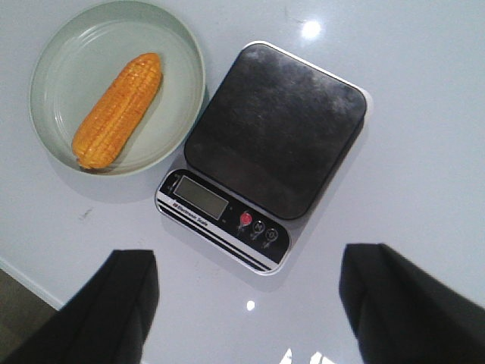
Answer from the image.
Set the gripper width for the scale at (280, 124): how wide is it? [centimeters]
13.9

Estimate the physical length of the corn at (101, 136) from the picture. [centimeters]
14.0

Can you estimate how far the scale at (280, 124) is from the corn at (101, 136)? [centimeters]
17.9

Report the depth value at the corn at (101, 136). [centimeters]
37.6

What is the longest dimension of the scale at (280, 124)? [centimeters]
20.0

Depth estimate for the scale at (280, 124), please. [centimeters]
35.8

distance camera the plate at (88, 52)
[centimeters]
43.5

